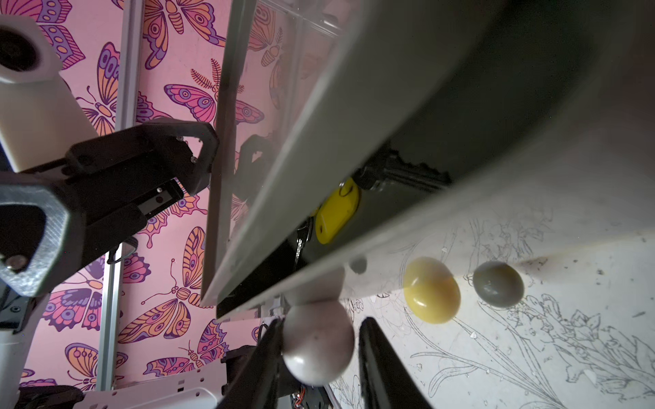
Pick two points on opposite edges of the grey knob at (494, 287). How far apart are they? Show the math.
True size ≈ 2.8 cm
Opposite edges: (483, 299), (514, 269)
Apparent size = sqrt((514 - 483)^2 + (299 - 269)^2) = 43 px
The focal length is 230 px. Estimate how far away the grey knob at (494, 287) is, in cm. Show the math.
Distance from the camera = focal length * true size / apparent size = 230 * 2.8 / 43 = 15.0 cm
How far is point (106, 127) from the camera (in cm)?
51.8
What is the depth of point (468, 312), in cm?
20.9
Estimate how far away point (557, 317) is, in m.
0.16
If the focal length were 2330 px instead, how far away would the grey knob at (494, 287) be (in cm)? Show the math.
Distance from the camera = focal length * true size / apparent size = 2330 * 2.8 / 43 = 151.7 cm
